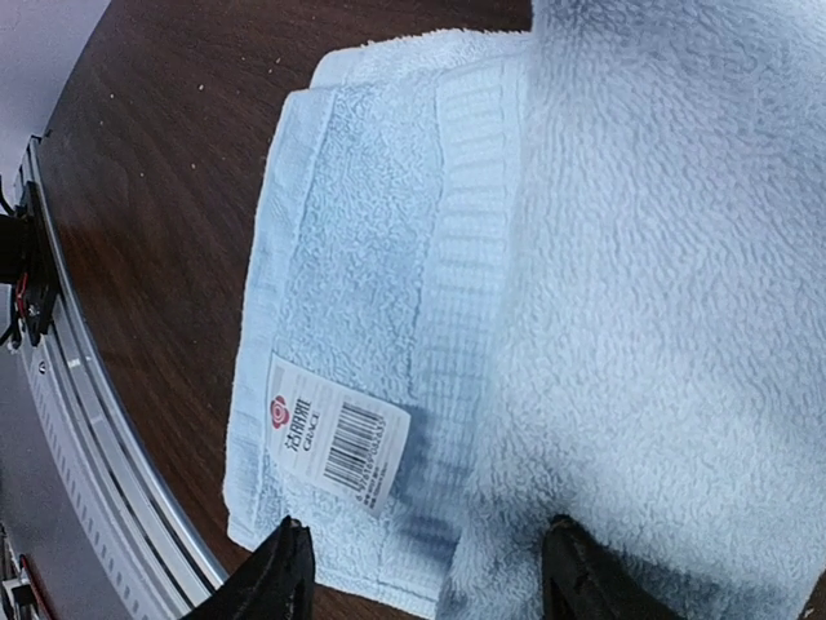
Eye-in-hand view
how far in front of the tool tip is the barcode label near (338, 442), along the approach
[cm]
2.8 centimetres

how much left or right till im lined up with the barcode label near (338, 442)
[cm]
Left 2.4 centimetres

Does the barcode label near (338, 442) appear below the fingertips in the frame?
No

